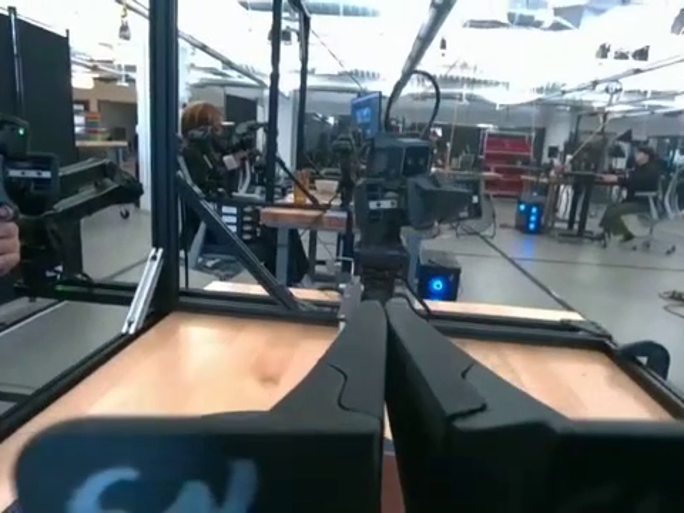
(1) As seen in the photo, which lies farther from the camera: point (408, 22) or point (669, 214)?
A: point (669, 214) B: point (408, 22)
Solution: A
(2) Point (649, 382) — depth?
A: 1.22 metres B: 0.30 metres C: 2.46 metres D: 0.61 metres
Solution: D
(3) How much distance lies between point (191, 388) and point (669, 214), point to point?
A: 5.71 metres B: 2.85 metres C: 11.46 metres
Solution: A
(4) Which is further off, point (513, 59) or point (191, 388)?
A: point (191, 388) B: point (513, 59)
Solution: B
